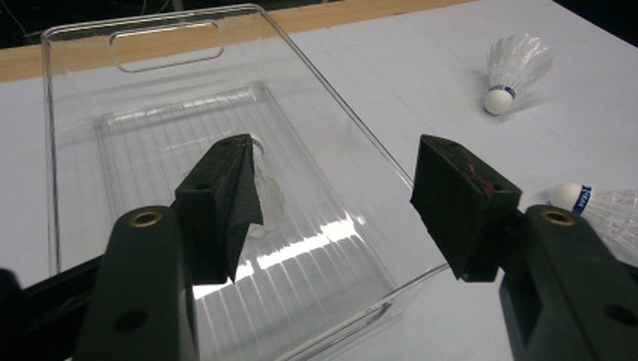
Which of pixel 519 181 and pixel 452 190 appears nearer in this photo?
pixel 452 190

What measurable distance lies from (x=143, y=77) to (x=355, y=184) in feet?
0.78

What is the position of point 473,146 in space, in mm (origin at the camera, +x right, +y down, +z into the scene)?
(144, -32, 306)

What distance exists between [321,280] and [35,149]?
24.3 cm

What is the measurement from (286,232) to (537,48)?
1.029ft

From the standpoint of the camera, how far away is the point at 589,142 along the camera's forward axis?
0.33 meters

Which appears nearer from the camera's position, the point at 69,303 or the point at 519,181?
the point at 69,303

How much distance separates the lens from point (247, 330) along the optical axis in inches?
7.37

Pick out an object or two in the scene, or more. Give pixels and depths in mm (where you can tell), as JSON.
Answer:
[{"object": "tray", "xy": [187, 83], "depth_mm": 320}, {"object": "shuttlecock", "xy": [273, 197]}]

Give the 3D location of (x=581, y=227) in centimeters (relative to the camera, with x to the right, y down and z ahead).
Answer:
(5.7, 1.0, 7.1)

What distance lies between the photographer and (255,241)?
0.22 metres

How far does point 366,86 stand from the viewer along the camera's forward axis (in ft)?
1.14

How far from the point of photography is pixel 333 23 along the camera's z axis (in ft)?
1.45

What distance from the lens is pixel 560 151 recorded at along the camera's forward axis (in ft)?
1.03

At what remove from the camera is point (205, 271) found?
81mm

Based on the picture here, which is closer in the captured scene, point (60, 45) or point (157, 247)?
point (157, 247)

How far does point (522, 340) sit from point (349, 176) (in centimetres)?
17.9

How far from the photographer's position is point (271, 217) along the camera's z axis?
0.23 metres
